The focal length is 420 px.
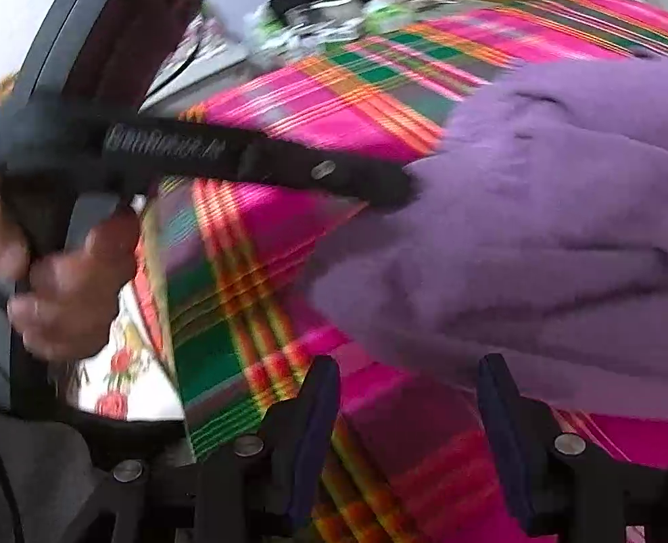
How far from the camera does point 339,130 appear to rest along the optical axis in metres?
0.304

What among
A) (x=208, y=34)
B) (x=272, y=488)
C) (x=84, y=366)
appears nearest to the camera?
(x=272, y=488)

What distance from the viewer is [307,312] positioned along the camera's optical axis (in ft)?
0.633

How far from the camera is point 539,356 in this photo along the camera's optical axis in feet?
0.442

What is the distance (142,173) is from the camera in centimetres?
10.5

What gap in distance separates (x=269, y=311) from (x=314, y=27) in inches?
30.07

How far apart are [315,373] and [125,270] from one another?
0.097m

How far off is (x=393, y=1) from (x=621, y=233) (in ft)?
3.376

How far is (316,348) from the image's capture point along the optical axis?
17.9 centimetres

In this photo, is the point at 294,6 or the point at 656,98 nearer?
the point at 656,98

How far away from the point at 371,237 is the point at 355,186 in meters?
0.024

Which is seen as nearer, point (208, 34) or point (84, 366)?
point (84, 366)

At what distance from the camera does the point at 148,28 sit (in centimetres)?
12.7

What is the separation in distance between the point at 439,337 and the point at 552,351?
0.140 feet

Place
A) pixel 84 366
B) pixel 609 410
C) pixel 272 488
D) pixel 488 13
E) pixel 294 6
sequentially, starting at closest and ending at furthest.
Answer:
pixel 272 488
pixel 609 410
pixel 488 13
pixel 84 366
pixel 294 6

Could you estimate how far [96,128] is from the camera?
9.7 cm

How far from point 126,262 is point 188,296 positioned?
0.235 feet

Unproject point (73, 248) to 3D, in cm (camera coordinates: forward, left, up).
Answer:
(14.3, 10.6, 0.8)

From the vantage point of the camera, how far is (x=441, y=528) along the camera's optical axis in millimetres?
116

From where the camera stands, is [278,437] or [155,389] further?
[155,389]

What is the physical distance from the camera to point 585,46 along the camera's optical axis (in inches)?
13.06

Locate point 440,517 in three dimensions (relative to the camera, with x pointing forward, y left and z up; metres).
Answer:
(0.118, -0.032, -0.083)

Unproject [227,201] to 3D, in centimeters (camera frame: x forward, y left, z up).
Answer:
(27.7, 7.4, 4.7)
